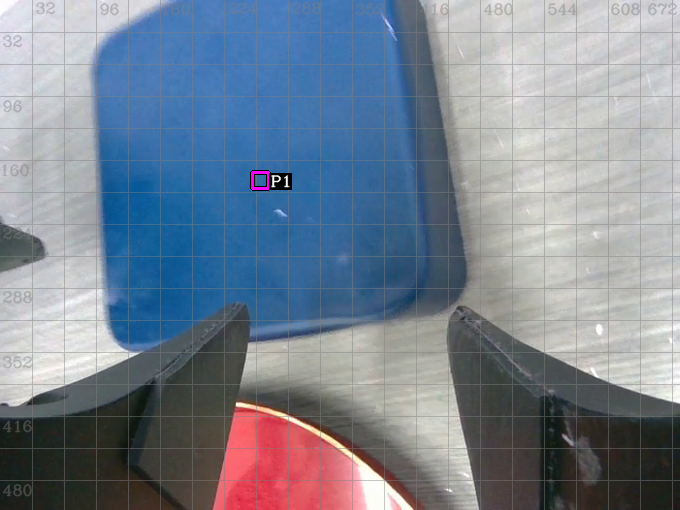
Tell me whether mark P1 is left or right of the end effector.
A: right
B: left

B: left

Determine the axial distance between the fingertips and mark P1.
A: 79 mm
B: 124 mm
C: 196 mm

A: 79 mm

